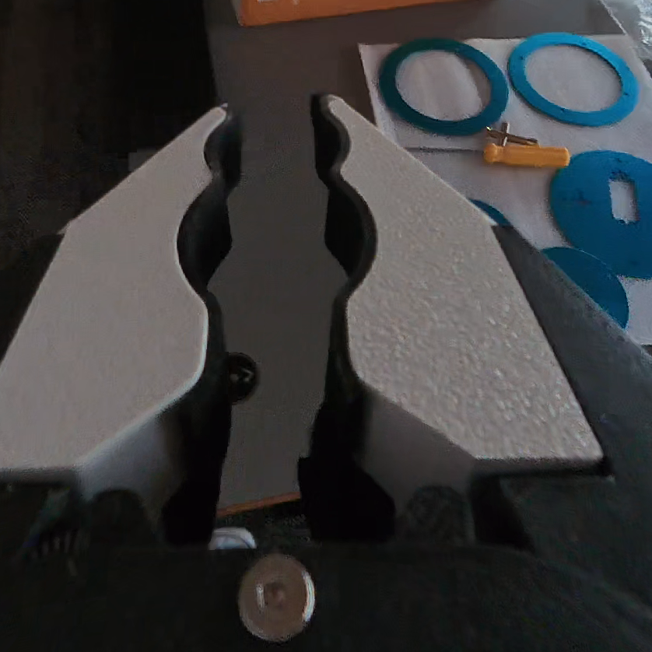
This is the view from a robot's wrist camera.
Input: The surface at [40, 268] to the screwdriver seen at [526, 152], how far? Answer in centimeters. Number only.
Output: 49.9
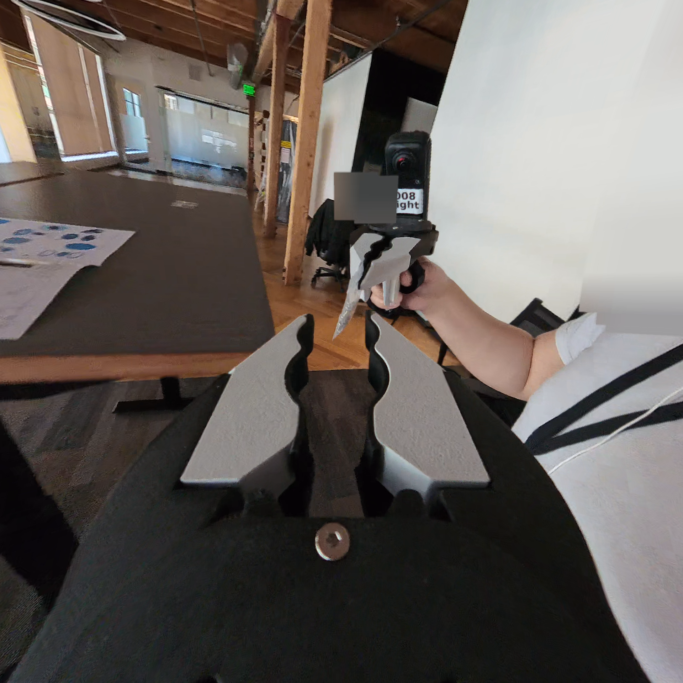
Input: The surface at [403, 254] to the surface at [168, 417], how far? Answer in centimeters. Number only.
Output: 177.2
